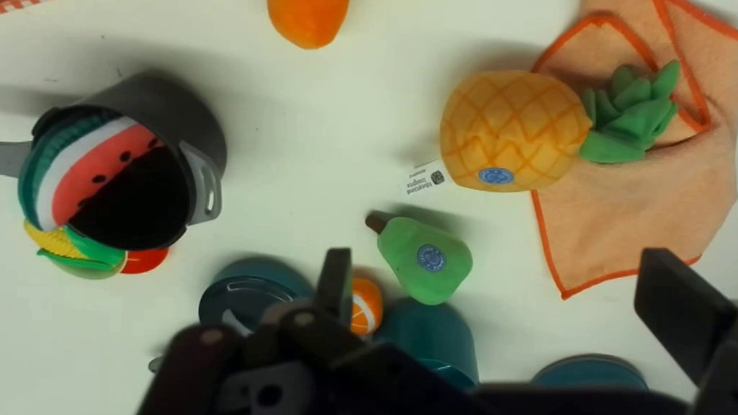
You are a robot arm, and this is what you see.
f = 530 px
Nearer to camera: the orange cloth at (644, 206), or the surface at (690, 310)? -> surface at (690, 310)
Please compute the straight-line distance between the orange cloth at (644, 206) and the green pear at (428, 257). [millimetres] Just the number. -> 178
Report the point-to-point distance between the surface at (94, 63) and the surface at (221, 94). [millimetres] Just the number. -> 100
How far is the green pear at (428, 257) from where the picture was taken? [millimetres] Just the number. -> 428
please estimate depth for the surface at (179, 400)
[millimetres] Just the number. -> 93
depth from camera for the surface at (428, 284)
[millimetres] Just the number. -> 432
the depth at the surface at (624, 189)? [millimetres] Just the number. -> 393
